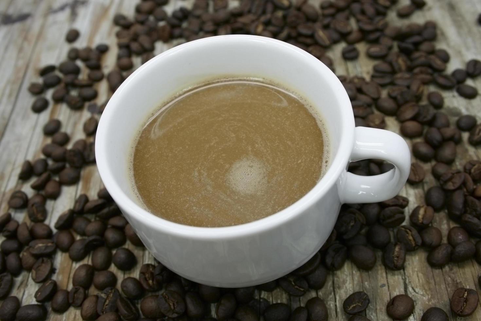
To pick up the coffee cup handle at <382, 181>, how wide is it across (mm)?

Around 27 mm.

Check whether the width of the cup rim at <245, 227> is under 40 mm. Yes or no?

No.

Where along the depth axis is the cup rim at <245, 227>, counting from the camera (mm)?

Around 229 mm.

